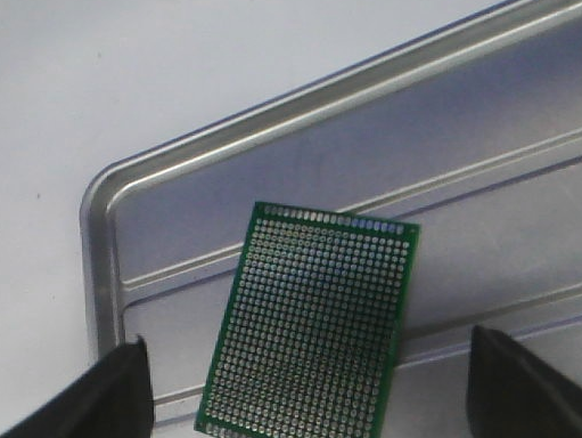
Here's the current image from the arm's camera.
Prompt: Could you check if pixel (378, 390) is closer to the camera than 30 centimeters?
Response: Yes.

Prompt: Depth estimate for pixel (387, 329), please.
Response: Looks like 17.5 centimeters.

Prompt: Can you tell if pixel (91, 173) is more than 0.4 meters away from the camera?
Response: No.

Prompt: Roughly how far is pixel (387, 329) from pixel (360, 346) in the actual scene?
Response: Estimated: 1.0 centimeters.

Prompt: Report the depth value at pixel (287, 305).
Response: About 18.9 centimeters.

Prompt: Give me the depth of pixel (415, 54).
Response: Around 19.7 centimeters.

